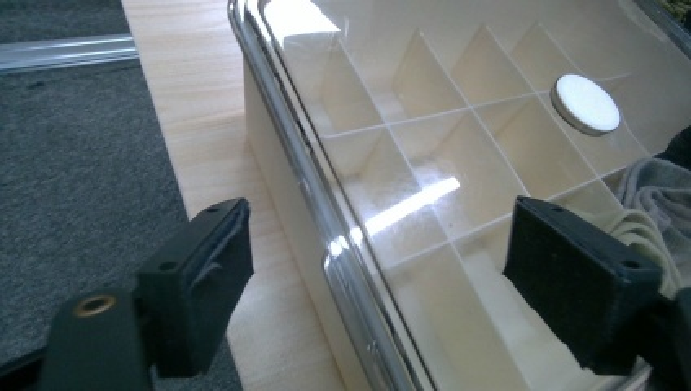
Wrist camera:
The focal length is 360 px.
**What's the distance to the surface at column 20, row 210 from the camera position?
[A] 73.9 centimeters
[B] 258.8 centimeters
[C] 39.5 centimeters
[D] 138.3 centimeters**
A

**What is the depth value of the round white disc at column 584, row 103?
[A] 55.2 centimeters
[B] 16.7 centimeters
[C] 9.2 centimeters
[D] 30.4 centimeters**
B

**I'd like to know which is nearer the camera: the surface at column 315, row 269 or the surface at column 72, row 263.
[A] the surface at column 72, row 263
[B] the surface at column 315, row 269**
B

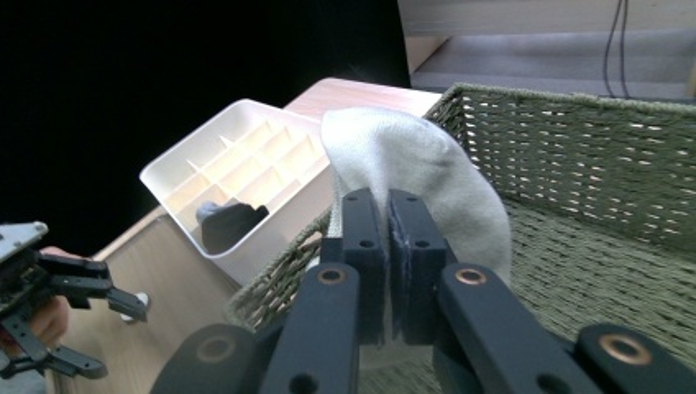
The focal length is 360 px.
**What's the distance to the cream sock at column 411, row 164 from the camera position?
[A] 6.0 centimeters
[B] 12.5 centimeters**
B

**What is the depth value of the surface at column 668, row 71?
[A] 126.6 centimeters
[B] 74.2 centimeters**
A

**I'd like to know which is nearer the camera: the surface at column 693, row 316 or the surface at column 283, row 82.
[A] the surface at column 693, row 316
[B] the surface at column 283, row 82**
A

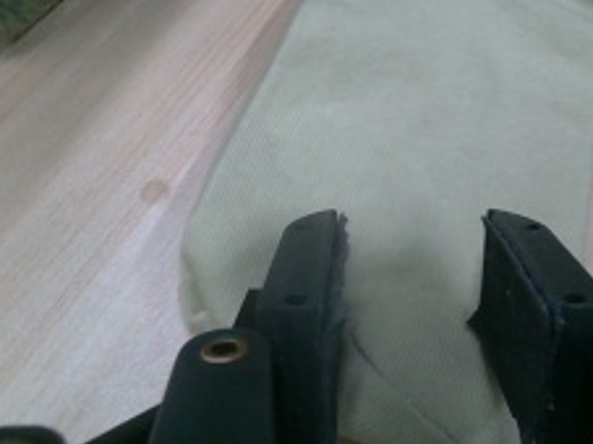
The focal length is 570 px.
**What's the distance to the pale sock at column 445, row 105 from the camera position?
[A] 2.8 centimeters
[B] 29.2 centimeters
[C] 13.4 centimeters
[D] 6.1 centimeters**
C

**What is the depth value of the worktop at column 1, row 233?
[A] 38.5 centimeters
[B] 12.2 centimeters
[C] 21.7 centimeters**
B

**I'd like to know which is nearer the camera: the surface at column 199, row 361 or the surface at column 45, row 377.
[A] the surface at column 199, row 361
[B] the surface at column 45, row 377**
A

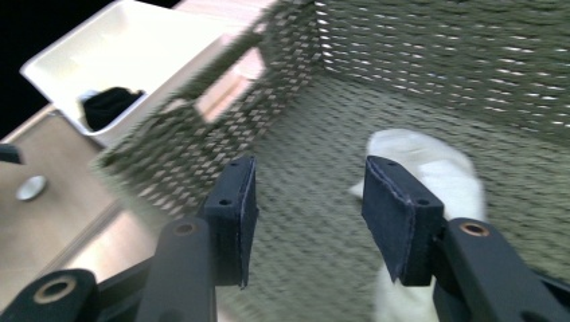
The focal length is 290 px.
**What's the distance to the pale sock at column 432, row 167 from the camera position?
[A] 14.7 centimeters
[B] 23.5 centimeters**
B

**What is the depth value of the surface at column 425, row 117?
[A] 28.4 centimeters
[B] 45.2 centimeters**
A

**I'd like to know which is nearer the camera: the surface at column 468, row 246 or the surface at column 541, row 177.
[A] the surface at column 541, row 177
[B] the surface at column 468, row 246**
B

